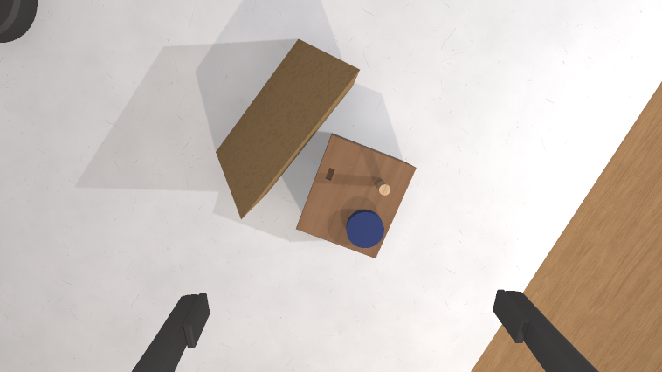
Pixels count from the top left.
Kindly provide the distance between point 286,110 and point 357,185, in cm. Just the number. 9
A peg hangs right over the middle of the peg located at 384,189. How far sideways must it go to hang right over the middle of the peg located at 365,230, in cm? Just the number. 4
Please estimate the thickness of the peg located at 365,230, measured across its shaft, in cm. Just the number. 3
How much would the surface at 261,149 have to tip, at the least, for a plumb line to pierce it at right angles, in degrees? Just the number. 57
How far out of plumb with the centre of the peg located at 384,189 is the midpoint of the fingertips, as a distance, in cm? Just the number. 3
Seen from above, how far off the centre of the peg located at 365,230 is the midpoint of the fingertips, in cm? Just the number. 4
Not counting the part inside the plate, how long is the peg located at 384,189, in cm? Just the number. 4
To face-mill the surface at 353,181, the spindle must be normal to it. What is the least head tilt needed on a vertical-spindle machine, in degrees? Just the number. 0
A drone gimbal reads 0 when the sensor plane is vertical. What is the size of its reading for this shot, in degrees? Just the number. 80
